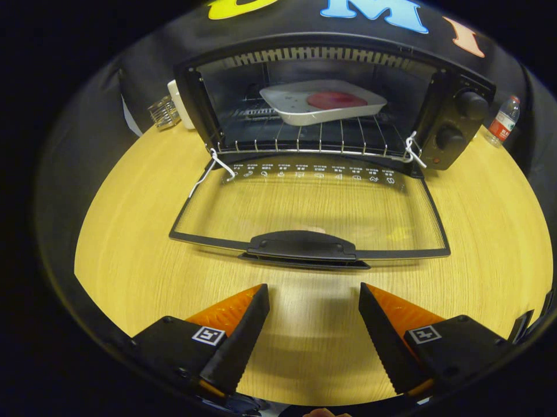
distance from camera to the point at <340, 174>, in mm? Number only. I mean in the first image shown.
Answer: 208
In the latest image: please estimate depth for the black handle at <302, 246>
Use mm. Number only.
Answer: 126
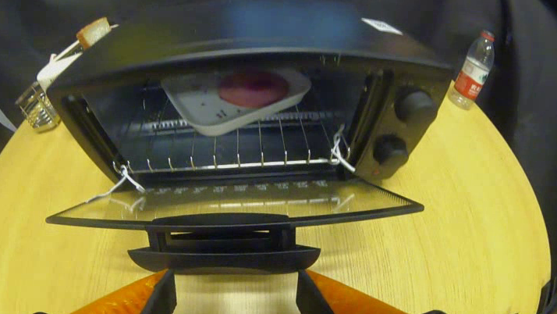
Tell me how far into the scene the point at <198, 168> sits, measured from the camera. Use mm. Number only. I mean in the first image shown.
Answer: 258
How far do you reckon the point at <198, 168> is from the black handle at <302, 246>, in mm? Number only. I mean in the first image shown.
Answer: 216
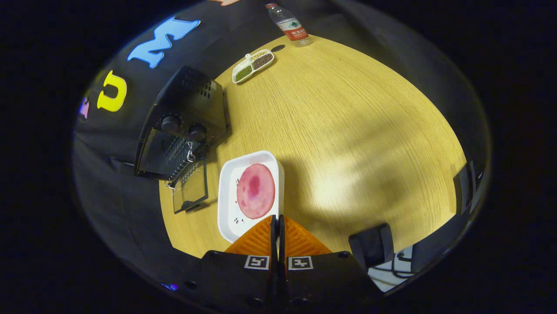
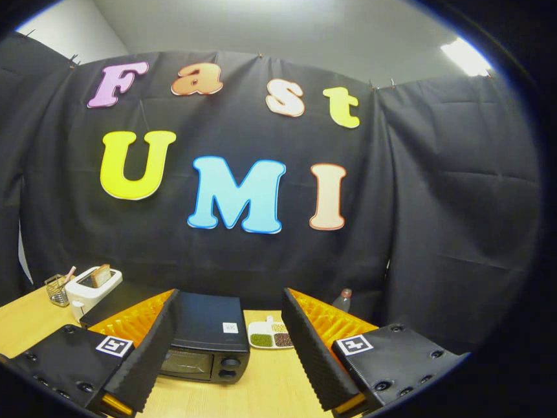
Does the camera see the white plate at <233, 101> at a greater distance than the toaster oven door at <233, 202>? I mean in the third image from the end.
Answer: Yes
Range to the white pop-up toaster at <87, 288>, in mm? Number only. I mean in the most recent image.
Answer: 325
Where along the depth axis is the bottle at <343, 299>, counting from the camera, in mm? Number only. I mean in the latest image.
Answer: 601
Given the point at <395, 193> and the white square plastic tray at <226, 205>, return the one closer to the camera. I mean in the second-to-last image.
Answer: point at <395, 193>
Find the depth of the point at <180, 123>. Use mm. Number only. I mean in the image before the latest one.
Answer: 209
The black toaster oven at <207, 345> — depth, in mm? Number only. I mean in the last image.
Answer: 284
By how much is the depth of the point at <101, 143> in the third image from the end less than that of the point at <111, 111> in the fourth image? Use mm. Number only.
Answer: 376
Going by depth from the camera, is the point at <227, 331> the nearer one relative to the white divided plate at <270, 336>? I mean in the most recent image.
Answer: Yes
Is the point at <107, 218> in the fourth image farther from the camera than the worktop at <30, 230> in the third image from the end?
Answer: Yes
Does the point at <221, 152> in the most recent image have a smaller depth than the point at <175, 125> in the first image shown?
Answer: No
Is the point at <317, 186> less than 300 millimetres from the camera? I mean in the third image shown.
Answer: Yes
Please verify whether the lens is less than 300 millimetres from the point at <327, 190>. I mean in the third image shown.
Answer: Yes
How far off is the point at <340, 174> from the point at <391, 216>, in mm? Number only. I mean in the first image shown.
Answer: 82
